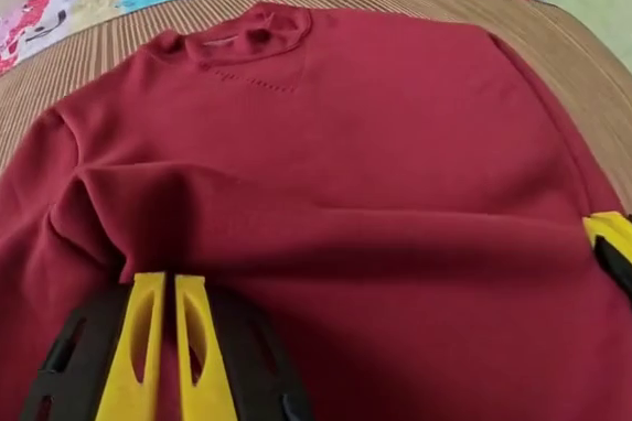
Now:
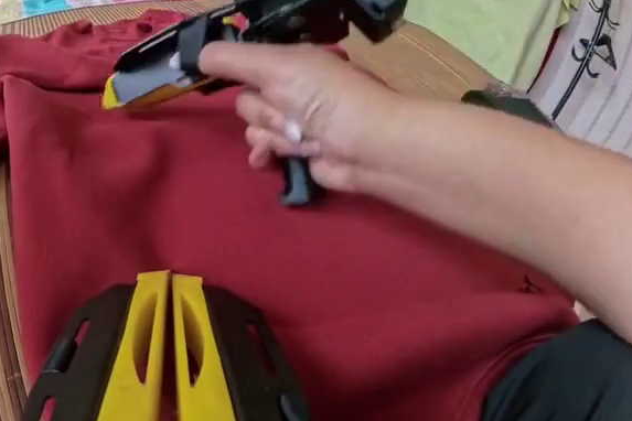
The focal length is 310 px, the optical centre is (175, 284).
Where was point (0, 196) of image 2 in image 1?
out of view
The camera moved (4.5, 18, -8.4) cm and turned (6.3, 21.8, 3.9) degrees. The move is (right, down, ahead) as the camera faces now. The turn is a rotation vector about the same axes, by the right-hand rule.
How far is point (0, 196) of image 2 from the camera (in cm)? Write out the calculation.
In image 1: out of view, so can't triangulate
Estimated depth ≈ 21.6 cm
